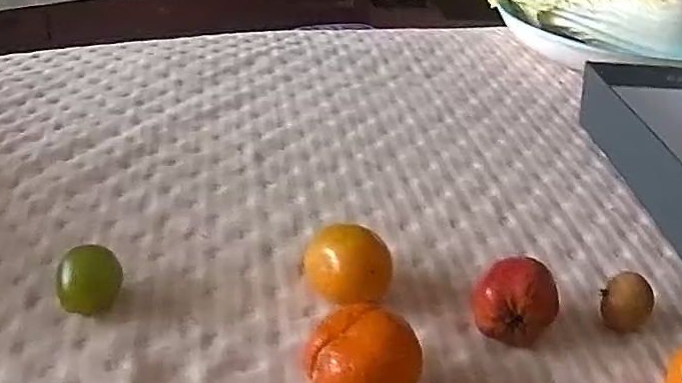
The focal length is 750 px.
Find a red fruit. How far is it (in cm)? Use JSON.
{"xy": [516, 296], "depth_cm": 26.6}
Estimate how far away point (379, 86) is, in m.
0.503
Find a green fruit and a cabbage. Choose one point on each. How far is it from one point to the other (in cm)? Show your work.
Green fruit: at (88, 273), depth ≈ 29.8 cm
Cabbage: at (633, 7), depth ≈ 50.5 cm
Difference in the image plane ≈ 42.0 cm
Depth difference = 50.5 − 29.8 = 20.7 cm
Distance = √(difference in the image plane² + depth difference²) = √(42.0² + 20.7²) = 46.8 cm
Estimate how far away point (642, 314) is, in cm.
27.5
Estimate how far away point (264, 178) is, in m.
0.399
